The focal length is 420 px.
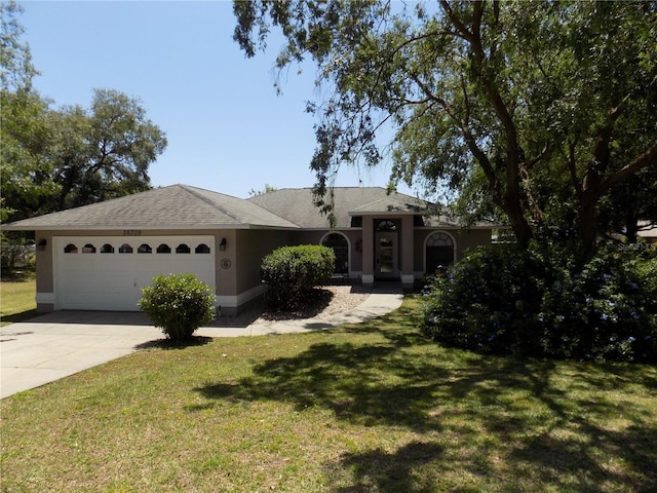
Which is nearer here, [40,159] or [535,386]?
[535,386]

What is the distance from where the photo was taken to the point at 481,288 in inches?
360

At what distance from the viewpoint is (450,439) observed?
4344mm

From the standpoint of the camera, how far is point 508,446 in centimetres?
415

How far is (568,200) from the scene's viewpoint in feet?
52.1

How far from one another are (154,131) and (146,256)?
21.5m

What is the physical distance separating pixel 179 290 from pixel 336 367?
414 centimetres

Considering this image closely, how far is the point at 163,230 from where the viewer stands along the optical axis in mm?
12852

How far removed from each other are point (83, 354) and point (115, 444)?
4.85 metres

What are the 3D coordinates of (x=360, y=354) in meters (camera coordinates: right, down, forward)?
(0.64, 2.14, 8.20)

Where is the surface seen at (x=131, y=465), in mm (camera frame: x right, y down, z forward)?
(-1841, 2052, 3895)

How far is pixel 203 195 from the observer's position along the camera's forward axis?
15.2 metres

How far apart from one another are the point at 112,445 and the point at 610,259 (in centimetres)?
948

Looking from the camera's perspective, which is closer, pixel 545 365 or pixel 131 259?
pixel 545 365

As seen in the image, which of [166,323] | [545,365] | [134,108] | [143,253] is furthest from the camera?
[134,108]

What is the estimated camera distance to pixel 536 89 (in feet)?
27.5

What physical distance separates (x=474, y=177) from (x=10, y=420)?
45.6ft

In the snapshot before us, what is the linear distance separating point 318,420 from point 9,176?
15.2 meters

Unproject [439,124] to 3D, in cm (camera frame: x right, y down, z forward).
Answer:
(334, -364, 1246)

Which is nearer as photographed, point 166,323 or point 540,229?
point 166,323

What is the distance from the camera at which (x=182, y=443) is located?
171 inches

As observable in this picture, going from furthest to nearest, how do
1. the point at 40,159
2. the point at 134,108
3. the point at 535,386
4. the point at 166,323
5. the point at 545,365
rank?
1. the point at 134,108
2. the point at 40,159
3. the point at 166,323
4. the point at 545,365
5. the point at 535,386

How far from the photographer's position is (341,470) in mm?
3750
